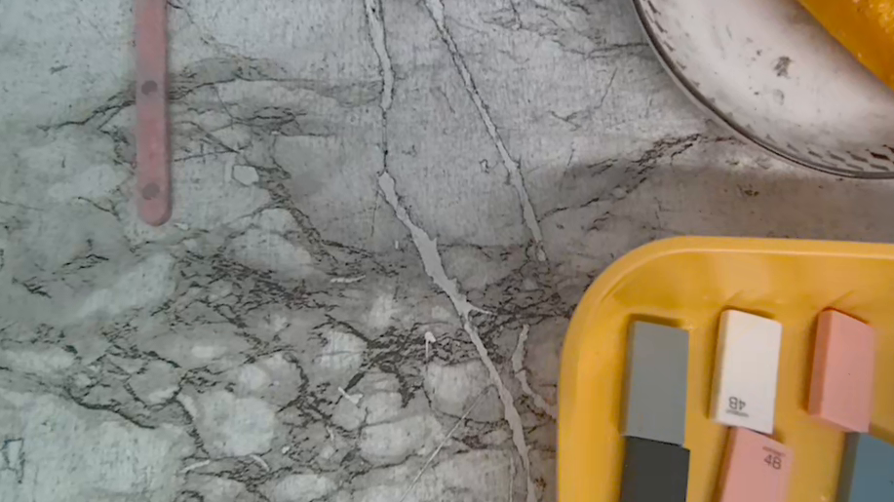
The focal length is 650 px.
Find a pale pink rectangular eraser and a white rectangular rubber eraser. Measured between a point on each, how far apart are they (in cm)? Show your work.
Pale pink rectangular eraser: at (844, 337), depth ≈ 27.5 cm
White rectangular rubber eraser: at (747, 333), depth ≈ 27.2 cm
Difference in the image plane ≈ 4.2 cm
Depth difference = 27.5 - 27.2 = 0.3 cm
Straight-line distance = √(difference in the image plane² + depth difference²) = √(4.2² + 0.3²) = 4.2 cm
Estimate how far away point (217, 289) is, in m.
0.27
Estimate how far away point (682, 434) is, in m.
0.26
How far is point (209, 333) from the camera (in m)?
0.27
